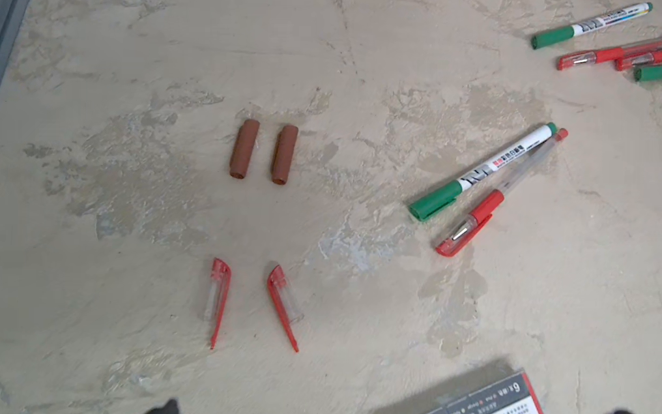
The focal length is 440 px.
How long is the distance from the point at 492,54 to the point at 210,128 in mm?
245

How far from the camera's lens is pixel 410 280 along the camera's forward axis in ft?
0.974

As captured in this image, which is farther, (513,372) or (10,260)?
(10,260)

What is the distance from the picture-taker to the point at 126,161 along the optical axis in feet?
1.088

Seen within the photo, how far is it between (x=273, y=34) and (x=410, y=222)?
0.191 m

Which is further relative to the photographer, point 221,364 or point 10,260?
point 10,260

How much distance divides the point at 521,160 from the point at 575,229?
64 mm

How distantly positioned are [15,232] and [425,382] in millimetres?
276

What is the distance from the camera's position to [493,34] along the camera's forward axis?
37.7cm

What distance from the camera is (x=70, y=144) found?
0.337 metres

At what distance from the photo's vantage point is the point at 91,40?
372 millimetres

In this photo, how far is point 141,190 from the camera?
32.4 cm

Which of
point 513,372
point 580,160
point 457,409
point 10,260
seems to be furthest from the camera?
point 580,160

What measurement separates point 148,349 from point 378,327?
13.8 cm

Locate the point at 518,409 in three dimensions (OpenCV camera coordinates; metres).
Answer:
(0.111, 0.111, 0.250)

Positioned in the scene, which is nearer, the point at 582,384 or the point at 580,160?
the point at 582,384

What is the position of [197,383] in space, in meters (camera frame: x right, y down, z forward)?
(-0.076, 0.096, 0.277)

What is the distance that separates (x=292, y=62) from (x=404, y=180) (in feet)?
0.437

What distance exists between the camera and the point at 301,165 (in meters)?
0.329

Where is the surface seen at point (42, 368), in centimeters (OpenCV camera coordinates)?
(-16.3, 8.6, 28.3)

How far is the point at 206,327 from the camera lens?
289mm

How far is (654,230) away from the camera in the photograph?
1.008 ft

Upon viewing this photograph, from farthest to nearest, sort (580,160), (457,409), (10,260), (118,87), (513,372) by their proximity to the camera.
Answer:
(118,87), (580,160), (10,260), (513,372), (457,409)
